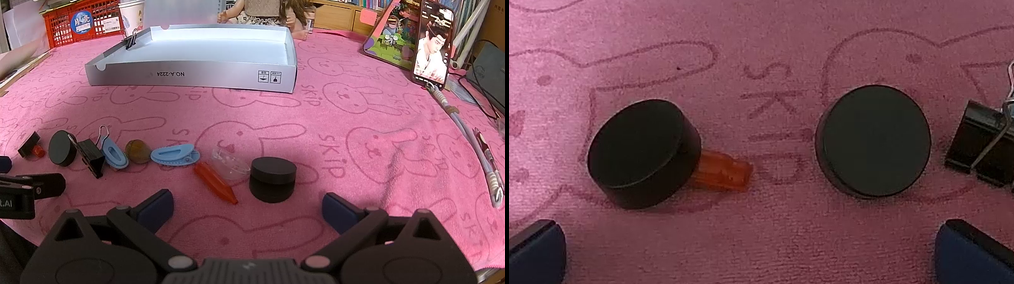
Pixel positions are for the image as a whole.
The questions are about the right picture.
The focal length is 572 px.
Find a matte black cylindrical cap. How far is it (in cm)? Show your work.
Pixel: (644, 153)
Edges: (601, 189), (688, 120)
Span in the image = √((688 − 601)² + (189 − 120)²) = 111 px
Real span ≈ 3.2 cm
Distance = focal length × real span / span in the image = 572 × 3.2 / 111 = 16.5 cm
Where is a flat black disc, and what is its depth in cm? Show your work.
Pixel: (872, 140)
Edges: (873, 85), (873, 198)
Span in the image = 198 − 85 = 113 px
Real span ≈ 3.3 cm
Distance = focal length × real span / span in the image = 572 × 3.3 / 113 = 16.7 cm
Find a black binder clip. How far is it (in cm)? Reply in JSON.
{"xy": [1000, 144], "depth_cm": 15.9}
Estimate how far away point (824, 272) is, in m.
0.149
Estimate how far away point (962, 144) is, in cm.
16.7
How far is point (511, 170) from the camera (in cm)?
17.3
